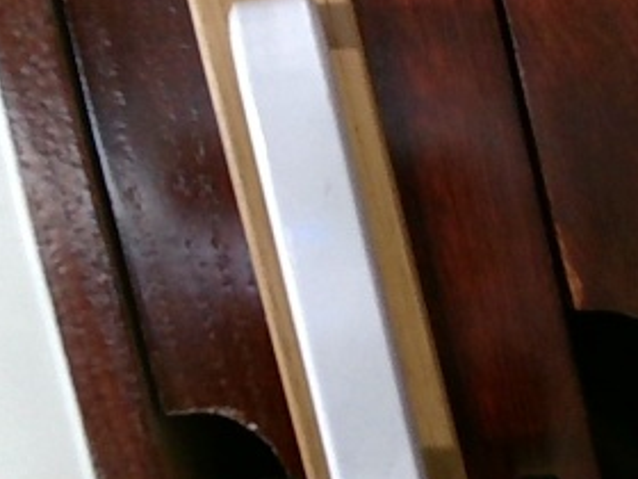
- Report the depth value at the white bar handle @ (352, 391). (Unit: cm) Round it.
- around 14 centimetres
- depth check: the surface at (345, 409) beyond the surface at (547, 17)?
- no
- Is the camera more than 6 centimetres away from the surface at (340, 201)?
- yes
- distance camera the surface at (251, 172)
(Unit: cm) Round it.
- around 17 centimetres
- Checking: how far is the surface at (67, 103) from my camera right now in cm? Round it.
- around 17 centimetres
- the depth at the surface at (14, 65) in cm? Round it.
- around 17 centimetres
